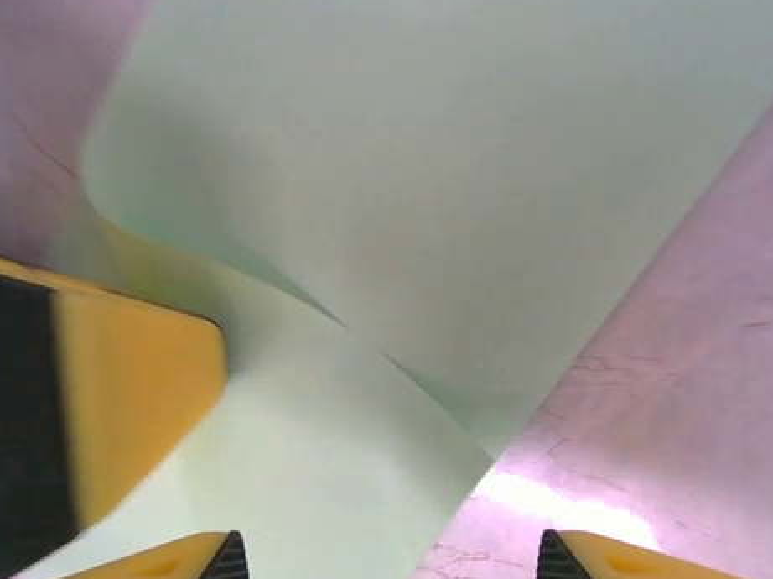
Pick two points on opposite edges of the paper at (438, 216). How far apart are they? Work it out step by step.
Physical span: about 9.7 cm
Opposite edges: (158, 2), (591, 334)
Span in pixels = sqrt((591 - 158)^2 + (334 - 2)^2) = 546 px
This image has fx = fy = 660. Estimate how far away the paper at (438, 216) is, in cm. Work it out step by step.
Depth = focal length * physical span / span in pixels = 660 * 9.7 / 546 = 11.7 cm
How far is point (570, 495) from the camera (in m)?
0.120
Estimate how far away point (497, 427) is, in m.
0.121
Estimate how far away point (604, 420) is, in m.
0.116
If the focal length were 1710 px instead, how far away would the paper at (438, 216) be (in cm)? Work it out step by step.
Depth = focal length * physical span / span in pixels = 1710 * 9.7 / 546 = 30.4 cm
